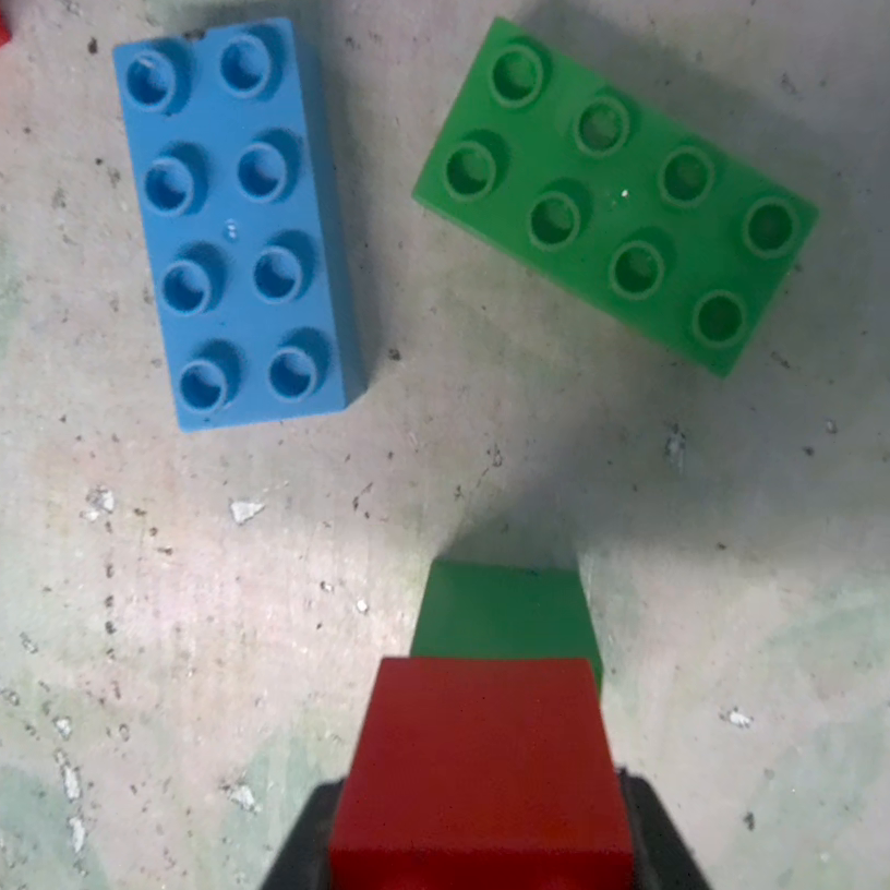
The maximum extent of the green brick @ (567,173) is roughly 6.4 cm.
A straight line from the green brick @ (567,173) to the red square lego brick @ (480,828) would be 9.5 cm long.
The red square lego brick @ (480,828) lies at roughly 7.4 cm from the camera.
